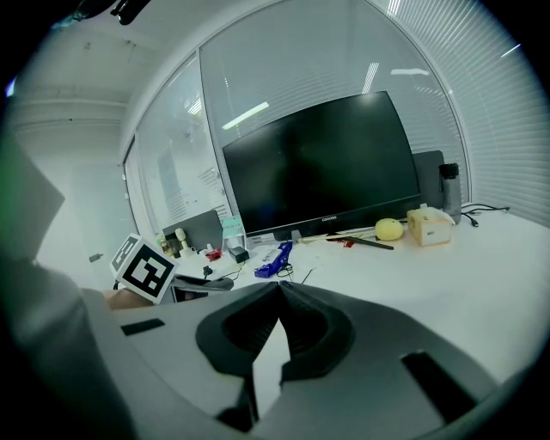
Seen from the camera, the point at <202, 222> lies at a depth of 73.8 cm.
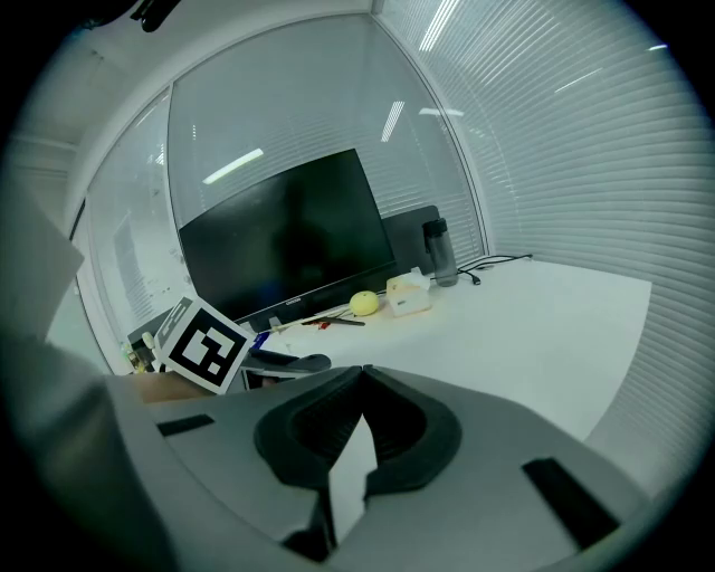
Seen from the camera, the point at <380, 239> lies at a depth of 45.3 cm.
